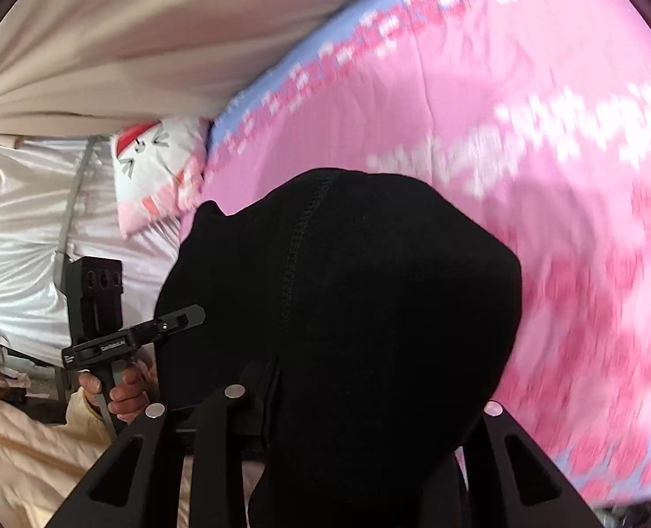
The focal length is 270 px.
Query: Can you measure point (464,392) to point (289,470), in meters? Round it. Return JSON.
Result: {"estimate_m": 0.06}
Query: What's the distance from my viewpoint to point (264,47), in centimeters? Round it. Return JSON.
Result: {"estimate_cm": 40}
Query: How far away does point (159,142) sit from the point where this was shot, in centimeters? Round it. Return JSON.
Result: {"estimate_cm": 63}
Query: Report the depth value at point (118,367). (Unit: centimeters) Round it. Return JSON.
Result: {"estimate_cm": 20}
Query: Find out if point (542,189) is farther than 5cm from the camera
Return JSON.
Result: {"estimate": true}
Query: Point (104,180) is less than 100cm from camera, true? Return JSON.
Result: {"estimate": true}
